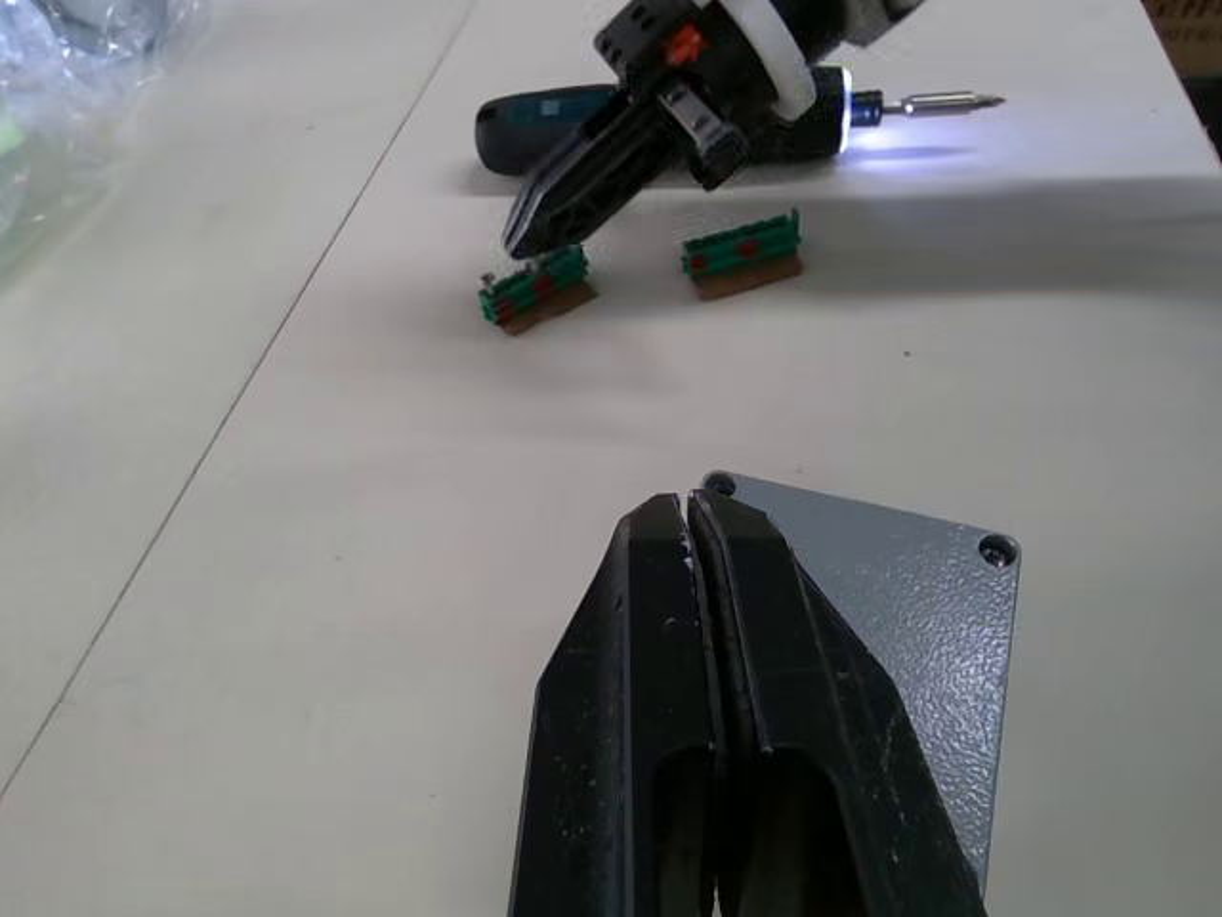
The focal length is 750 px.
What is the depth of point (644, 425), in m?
0.271
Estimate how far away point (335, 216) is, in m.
0.385
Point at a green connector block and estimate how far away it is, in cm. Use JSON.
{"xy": [718, 253], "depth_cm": 30.0}
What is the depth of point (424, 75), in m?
0.460
